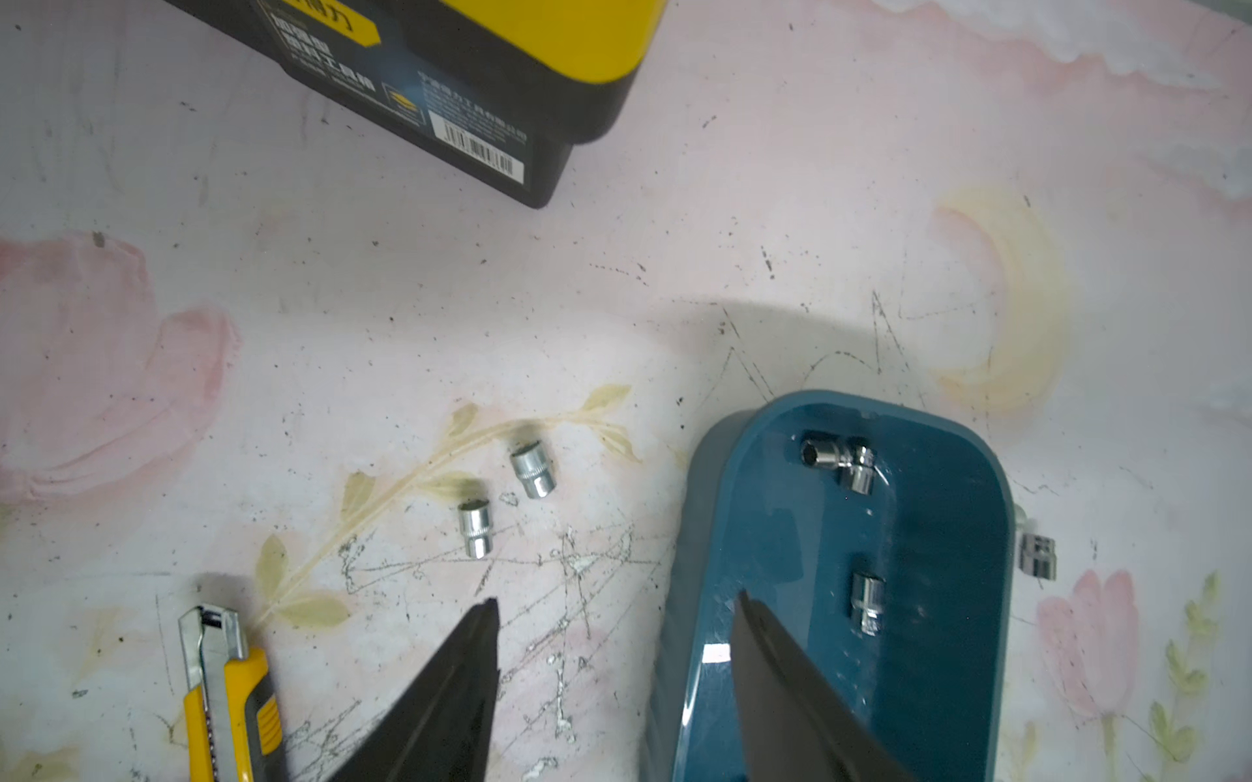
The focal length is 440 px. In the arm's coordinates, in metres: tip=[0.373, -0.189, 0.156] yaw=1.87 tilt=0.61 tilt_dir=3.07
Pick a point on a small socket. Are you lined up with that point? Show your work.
Small socket: at (532, 465)
Going straight down, the gripper lands at: (553, 509)
Offset right in the picture ~ -0.013 m
Offset up in the picture ~ 0.023 m
Picture right, in the arm's axes = (cos(yaw), sin(yaw)) = (cos(1.87), sin(1.87)) = (-0.295, 0.956)
Picture up, in the arm's axes = (-sin(yaw), cos(yaw)) = (-0.956, -0.295)
Move = offset right * picture right + offset up * picture up = -0.013 * (-0.295, 0.956) + 0.023 * (-0.956, -0.295) = (-0.018, -0.019) m
New position = tip + move = (0.373, -0.189) + (-0.018, -0.019) = (0.355, -0.208) m
Length of the move = sqrt((-0.018)**2 + (-0.019)**2) = 0.026 m
Lined up (within 0.02 m)? 0.026 >= 0.02, so no
